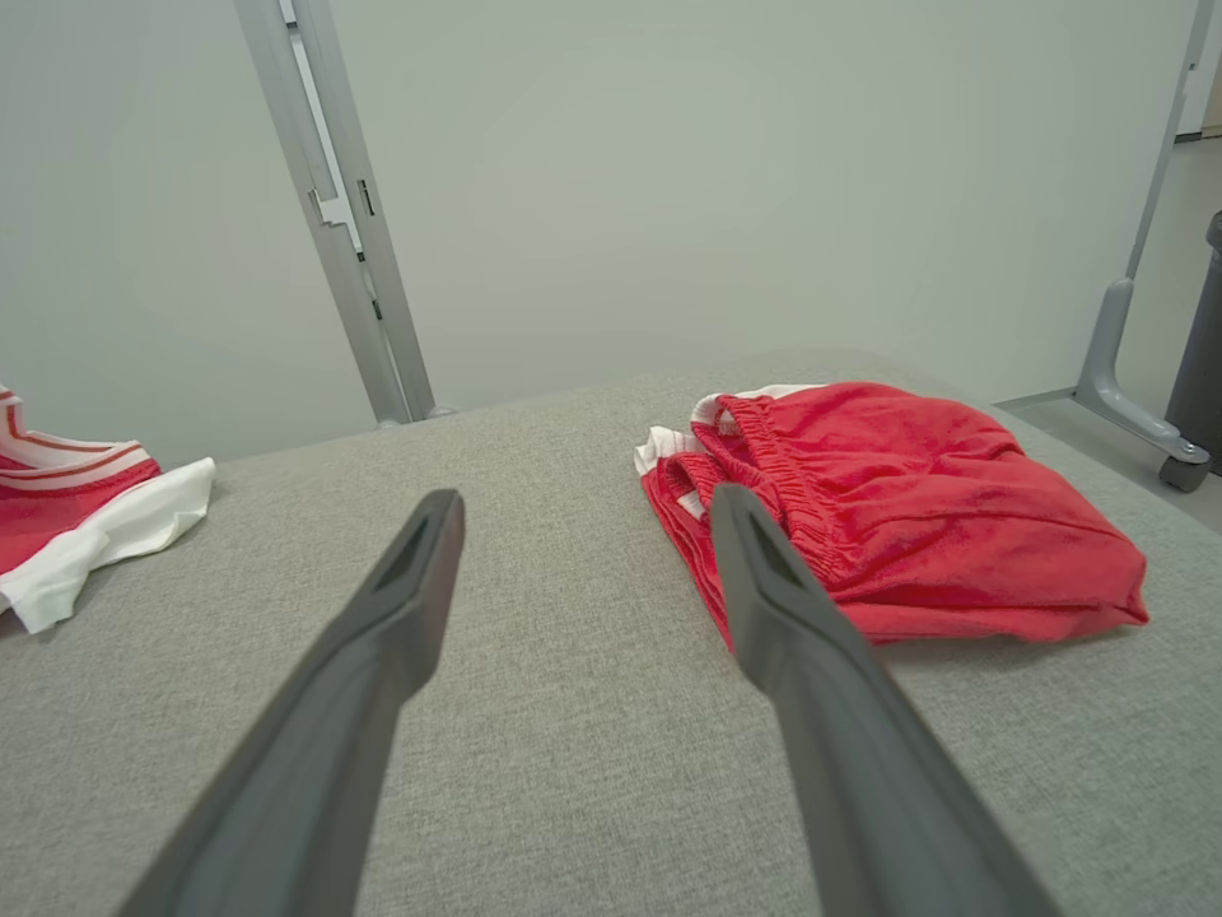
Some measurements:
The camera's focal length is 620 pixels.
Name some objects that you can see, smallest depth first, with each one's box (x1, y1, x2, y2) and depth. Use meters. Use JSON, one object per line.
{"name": "red sports jersey", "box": [635, 383, 1147, 642], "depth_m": 0.222}
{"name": "white rolling partition", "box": [293, 0, 1195, 408], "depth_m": 0.680}

